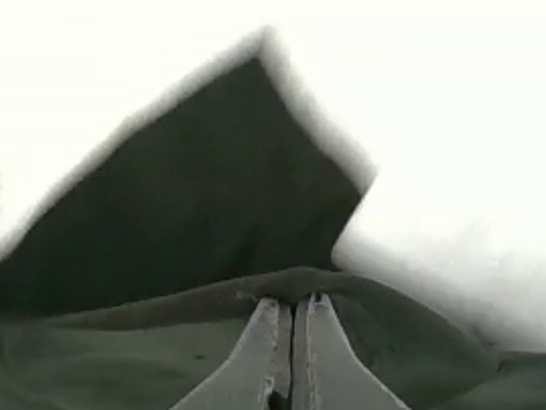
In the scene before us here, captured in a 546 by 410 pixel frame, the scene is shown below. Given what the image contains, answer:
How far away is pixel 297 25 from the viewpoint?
2.198ft

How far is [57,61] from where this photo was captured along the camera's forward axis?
0.553 meters

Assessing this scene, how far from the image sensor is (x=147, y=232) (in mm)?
547

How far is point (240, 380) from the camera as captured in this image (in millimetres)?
102

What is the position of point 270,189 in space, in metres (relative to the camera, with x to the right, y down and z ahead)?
(-0.001, -0.011, 0.606)

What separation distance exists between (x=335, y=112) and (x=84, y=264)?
253 mm

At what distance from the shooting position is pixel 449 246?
26.65 inches

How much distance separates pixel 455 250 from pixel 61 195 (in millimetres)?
336

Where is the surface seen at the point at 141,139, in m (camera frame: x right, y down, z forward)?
(-0.092, -0.046, 0.565)

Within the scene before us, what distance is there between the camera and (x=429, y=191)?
685mm

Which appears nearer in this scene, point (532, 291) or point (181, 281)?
point (181, 281)

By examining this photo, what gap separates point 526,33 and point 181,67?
40.7 cm

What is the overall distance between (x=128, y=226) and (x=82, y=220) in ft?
0.105

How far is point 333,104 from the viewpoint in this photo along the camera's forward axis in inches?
26.07

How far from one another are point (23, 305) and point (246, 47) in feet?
0.882

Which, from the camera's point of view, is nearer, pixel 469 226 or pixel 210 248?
pixel 210 248

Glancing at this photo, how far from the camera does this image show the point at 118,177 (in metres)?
0.548

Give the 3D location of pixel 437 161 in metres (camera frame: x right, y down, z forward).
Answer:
(0.146, -0.038, 0.701)

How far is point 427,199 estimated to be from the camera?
0.682 m

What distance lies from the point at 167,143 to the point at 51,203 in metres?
0.097
